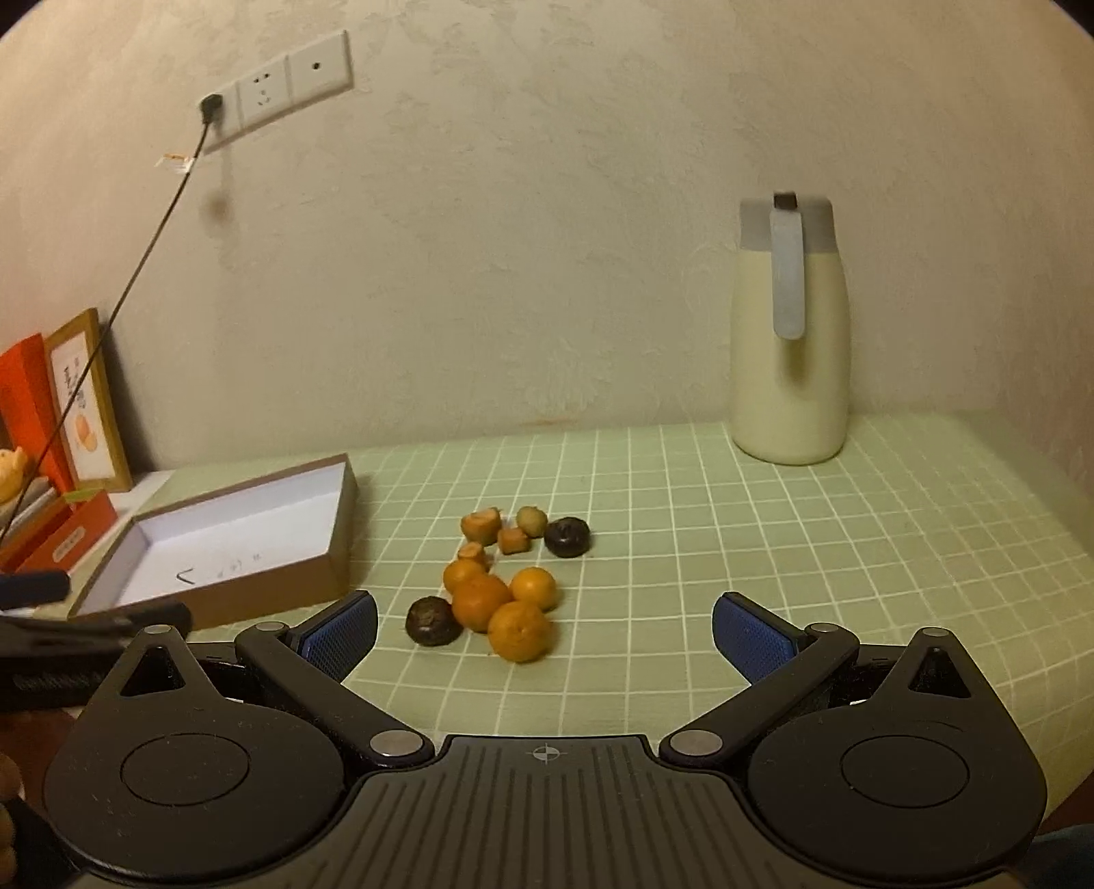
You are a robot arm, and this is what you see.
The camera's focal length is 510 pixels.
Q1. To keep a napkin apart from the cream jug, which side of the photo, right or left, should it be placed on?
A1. left

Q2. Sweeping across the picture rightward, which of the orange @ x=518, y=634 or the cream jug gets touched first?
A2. the orange

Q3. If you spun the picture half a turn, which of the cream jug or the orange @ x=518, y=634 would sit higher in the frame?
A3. the orange

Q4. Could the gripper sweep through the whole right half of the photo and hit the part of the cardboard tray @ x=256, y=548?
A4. no

